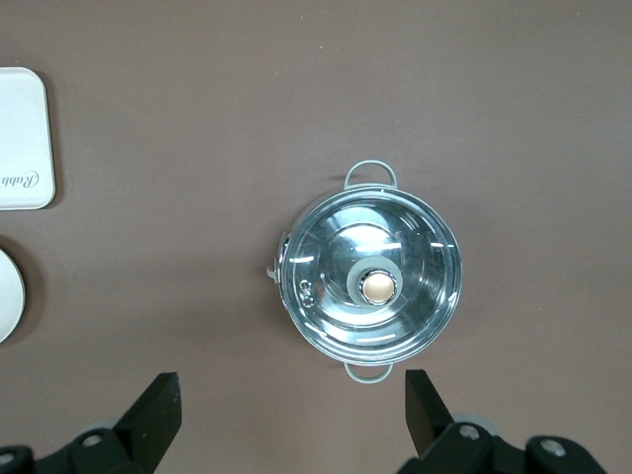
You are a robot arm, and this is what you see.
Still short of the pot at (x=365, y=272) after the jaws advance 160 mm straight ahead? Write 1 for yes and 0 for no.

1

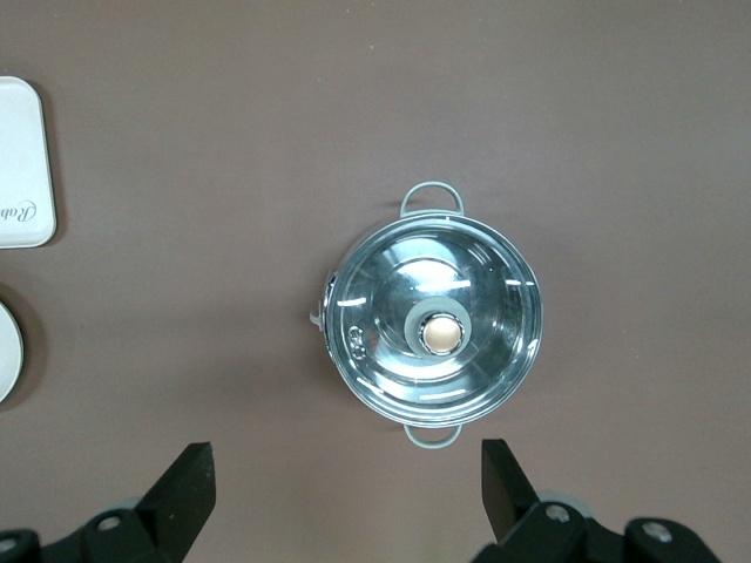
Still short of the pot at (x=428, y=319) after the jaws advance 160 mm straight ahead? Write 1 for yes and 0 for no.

1

